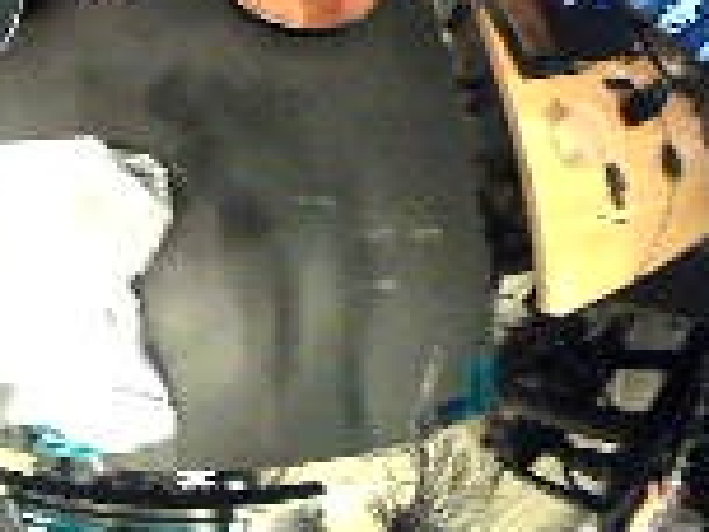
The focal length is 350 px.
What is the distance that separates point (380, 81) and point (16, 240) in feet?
1.60

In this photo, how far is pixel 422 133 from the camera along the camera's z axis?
0.48 metres

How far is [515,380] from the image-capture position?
1.30 m

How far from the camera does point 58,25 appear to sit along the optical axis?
0.28 metres

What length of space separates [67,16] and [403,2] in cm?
54.1

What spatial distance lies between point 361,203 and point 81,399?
1.261 ft

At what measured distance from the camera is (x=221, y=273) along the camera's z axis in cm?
37.9

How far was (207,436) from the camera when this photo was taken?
1.229ft

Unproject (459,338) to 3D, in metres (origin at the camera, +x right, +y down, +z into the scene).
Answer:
(0.142, 0.101, 0.496)

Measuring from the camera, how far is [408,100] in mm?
476

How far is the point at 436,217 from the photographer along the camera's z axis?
1.590ft

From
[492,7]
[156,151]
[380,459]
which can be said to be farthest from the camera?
[380,459]

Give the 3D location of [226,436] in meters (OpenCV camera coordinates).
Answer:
(-0.132, 0.201, 0.382)

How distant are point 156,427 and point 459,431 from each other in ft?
4.66

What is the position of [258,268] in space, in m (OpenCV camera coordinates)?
(-0.106, 0.005, 0.395)

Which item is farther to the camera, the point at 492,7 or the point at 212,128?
the point at 492,7

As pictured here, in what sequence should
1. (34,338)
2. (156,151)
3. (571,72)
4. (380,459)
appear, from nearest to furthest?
(34,338) → (156,151) → (571,72) → (380,459)

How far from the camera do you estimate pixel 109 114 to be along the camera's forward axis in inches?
12.67

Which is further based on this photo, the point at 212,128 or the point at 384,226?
the point at 384,226

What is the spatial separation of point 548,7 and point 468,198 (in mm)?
346

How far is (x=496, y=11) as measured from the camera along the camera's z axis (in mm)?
577

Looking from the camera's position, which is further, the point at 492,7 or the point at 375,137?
the point at 492,7

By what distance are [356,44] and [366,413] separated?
1.636 ft
